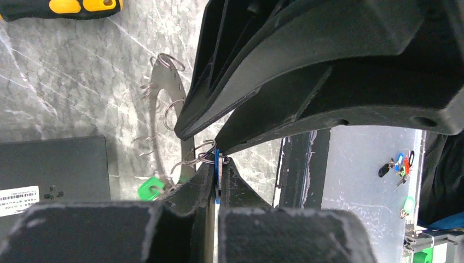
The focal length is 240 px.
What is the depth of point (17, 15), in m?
0.202
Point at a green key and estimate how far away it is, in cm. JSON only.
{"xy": [150, 189], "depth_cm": 28.0}
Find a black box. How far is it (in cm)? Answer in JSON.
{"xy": [57, 166], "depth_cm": 21.1}
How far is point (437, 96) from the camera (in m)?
0.072
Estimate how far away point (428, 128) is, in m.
0.087
